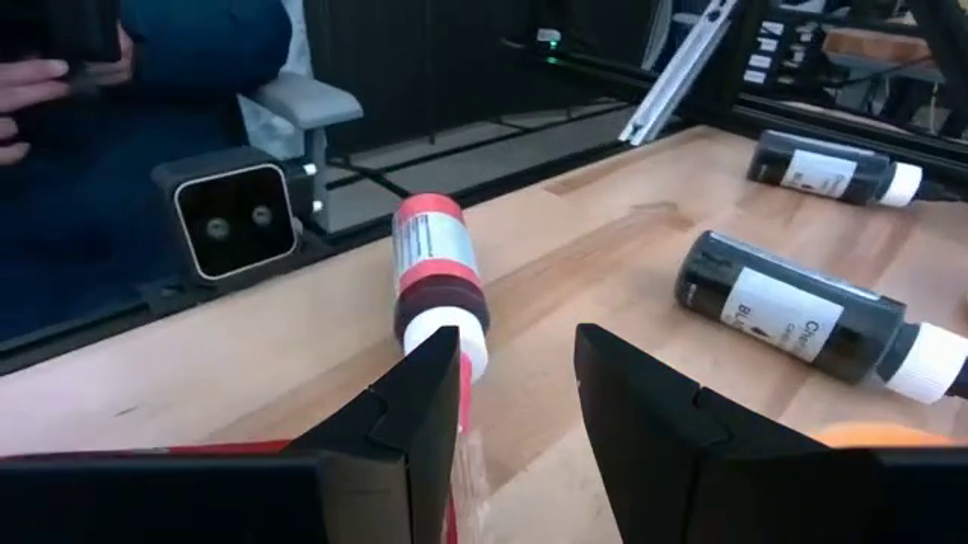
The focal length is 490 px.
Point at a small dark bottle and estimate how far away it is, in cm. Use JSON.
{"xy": [825, 319], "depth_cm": 17.9}
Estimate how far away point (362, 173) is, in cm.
208.4
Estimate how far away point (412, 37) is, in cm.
221.7
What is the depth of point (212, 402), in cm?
16.2
